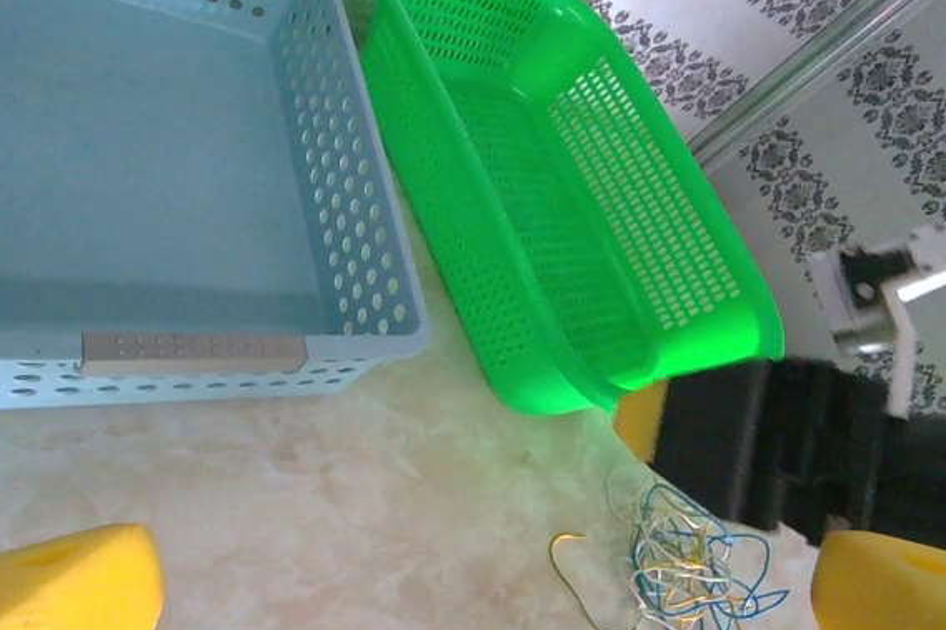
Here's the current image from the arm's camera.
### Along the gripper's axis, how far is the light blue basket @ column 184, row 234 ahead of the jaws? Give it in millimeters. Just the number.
262

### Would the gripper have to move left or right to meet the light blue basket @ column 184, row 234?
left

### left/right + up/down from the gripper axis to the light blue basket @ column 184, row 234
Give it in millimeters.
161 to the left, then 38 down

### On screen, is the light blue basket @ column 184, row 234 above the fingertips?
yes

